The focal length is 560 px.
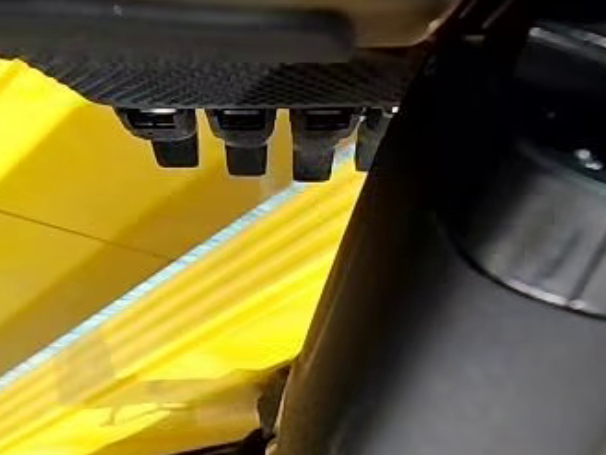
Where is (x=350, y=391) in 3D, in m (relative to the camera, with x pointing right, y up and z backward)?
(0.007, -0.023, -0.078)

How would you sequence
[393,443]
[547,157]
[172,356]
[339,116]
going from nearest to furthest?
[547,157]
[393,443]
[339,116]
[172,356]

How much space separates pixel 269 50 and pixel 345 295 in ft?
0.12

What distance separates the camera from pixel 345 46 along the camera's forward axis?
6.2cm

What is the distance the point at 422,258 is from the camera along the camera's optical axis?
0.210 ft

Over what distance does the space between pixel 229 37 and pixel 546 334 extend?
4.6 cm

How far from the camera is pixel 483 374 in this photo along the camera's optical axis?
65 mm

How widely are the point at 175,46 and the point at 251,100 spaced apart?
0.03 meters

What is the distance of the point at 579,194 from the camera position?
0.05m

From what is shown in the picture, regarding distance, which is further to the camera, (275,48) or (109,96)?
(109,96)

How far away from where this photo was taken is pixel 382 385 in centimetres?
7.3

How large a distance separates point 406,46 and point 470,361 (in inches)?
1.57

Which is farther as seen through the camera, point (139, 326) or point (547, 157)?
point (139, 326)

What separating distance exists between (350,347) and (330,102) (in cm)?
3.9

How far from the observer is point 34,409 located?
40.2 cm

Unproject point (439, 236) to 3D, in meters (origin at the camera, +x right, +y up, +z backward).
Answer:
(0.015, -0.001, -0.062)

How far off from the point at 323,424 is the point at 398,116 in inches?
1.84

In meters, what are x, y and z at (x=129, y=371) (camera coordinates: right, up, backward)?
(-0.111, -0.091, -0.353)

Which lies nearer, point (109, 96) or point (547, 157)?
point (547, 157)

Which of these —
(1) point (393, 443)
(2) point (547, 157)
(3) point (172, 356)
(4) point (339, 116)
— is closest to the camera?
(2) point (547, 157)

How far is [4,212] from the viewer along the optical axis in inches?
29.11

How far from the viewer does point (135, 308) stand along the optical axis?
362 millimetres

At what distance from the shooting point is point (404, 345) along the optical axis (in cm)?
6.9
